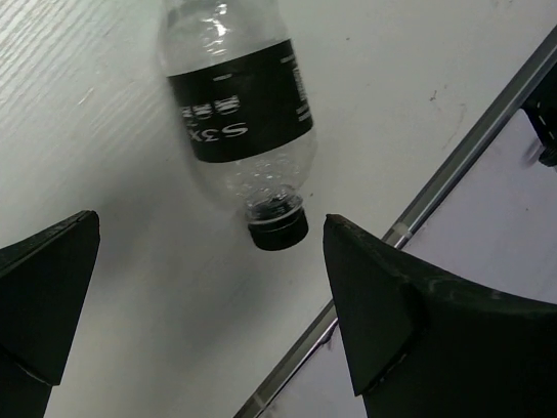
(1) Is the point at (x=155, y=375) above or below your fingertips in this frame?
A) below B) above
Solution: A
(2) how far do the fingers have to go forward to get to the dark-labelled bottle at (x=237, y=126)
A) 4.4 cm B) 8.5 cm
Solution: A
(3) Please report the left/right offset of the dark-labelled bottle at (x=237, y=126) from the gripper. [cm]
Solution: 1.1 cm right
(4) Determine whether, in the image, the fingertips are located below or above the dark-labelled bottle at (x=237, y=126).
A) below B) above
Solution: A
